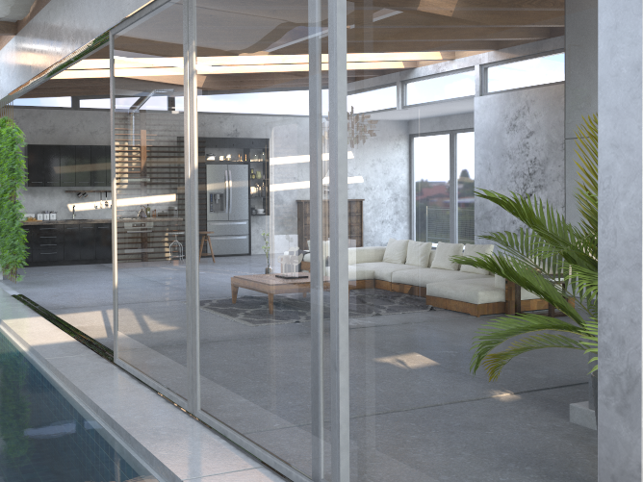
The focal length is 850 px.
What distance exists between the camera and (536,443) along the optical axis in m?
2.84

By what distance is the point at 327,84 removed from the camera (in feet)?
12.3

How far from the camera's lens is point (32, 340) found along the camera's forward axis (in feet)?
26.5

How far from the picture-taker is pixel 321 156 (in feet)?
12.6

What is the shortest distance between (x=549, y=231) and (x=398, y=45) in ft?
3.57

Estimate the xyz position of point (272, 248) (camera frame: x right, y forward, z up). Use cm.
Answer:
(-25, 430, -4)

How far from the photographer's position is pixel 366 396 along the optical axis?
3740 mm

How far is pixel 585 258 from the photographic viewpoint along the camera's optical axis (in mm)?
2617

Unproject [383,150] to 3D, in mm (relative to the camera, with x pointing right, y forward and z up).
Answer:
(256, 3545, 375)

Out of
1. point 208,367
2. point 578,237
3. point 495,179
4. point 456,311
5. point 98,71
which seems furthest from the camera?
point 98,71

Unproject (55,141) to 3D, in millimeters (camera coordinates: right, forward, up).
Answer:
(-5178, 16292, 1927)

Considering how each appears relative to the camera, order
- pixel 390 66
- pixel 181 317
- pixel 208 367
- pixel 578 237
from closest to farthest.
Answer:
pixel 578 237, pixel 390 66, pixel 208 367, pixel 181 317

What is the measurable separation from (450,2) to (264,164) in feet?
5.02

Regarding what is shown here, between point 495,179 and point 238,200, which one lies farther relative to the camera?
point 238,200

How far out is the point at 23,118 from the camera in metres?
16.0

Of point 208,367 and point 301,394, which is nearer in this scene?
point 301,394

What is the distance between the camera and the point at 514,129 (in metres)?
2.86

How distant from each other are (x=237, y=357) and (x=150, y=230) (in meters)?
1.66

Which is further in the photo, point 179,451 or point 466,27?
point 179,451

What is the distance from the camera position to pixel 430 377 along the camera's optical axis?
3.32 meters

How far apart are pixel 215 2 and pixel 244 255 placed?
4.88ft

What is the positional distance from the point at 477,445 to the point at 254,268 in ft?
5.82

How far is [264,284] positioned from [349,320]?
2.37 feet
